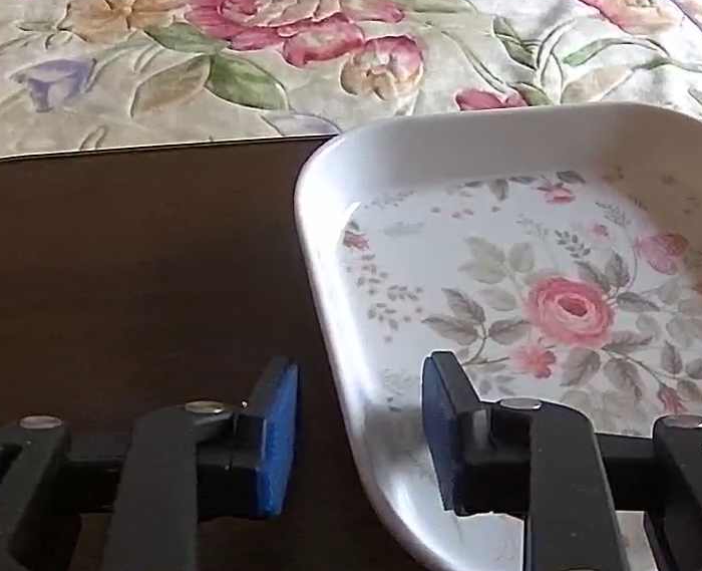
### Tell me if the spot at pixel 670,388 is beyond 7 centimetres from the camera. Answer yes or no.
yes

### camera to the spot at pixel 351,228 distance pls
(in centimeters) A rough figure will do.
19 centimetres

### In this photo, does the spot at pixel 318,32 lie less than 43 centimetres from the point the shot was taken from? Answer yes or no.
no

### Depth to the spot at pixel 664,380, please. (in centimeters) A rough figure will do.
16 centimetres

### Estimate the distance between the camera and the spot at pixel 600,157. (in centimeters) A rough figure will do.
21 centimetres

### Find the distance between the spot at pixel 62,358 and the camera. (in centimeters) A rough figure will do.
16 centimetres

